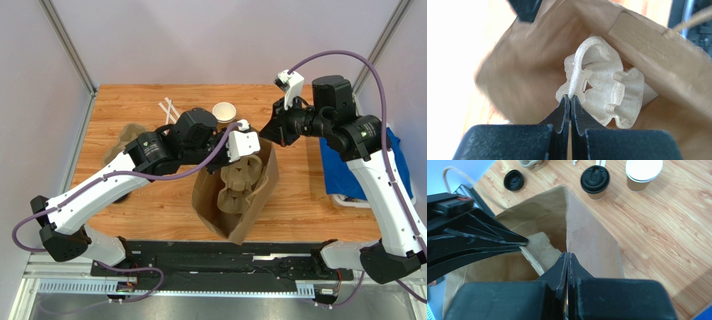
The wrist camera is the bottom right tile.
<question>In this image, is the loose black lid at column 514, row 179 narrower than 0.04 meters?</question>
<answer>no</answer>
<question>From the camera's point of view, which is nearer: the loose black lid at column 514, row 179 or the takeout coffee at column 595, row 180? Tell me briefly.</question>
<answer>The takeout coffee.</answer>
<question>the depth at the lidless brown cup at column 643, row 172? Tell me briefly.</question>
<answer>Close to 0.388 meters.</answer>
